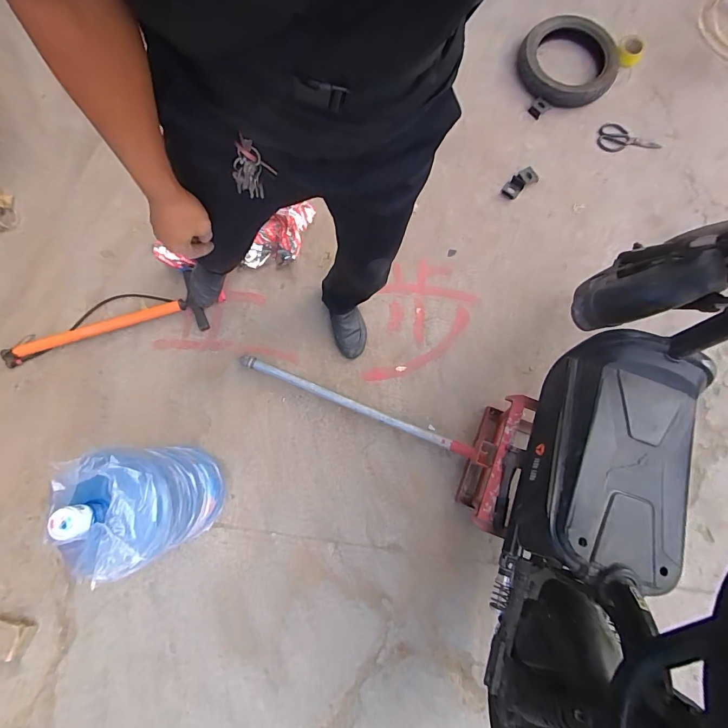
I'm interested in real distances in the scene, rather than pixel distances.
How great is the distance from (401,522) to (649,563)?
59.8cm

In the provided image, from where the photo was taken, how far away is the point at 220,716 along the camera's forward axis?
1.06m

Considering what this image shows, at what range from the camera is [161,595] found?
111.7 centimetres

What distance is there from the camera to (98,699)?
107.9 centimetres

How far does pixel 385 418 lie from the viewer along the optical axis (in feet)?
3.81

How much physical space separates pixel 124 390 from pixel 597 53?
1.95 m

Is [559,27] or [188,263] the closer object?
[188,263]

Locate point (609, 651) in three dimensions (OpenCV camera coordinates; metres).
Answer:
(0.444, 0.519, 0.709)

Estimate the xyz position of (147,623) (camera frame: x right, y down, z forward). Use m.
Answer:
(-0.611, 0.732, 1.106)

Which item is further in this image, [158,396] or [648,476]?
[158,396]

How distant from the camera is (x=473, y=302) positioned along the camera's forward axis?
4.170 feet

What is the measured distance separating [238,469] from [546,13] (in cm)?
190.0

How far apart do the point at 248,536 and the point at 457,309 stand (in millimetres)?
940

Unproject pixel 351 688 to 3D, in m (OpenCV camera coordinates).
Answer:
(-0.033, 0.892, 1.078)

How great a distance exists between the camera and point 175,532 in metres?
0.87

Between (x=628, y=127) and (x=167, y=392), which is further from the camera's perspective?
(x=628, y=127)

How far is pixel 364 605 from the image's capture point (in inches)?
43.83

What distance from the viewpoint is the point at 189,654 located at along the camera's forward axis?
1086 mm

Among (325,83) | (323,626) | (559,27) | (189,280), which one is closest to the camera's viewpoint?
(325,83)

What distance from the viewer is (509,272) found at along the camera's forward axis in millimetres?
1295

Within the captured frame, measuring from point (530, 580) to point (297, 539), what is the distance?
2.053 feet

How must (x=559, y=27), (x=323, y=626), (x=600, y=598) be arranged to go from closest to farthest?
(x=600, y=598)
(x=323, y=626)
(x=559, y=27)

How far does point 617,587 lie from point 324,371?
0.87 meters
